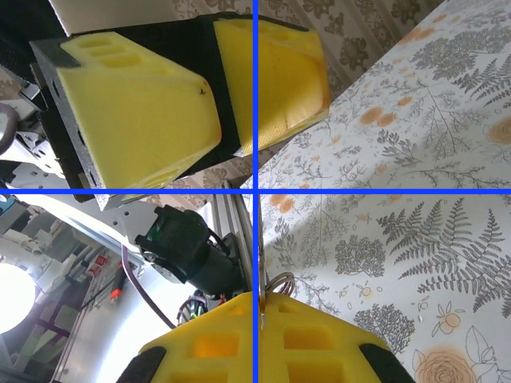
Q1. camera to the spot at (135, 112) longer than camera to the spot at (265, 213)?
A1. Nope.

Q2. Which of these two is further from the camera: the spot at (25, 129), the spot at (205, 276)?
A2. The spot at (205, 276).

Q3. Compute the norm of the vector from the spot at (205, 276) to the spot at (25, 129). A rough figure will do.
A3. 0.28 m.

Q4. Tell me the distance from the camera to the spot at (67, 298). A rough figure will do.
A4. 1.06 m.

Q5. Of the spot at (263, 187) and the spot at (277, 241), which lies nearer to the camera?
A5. The spot at (277, 241).

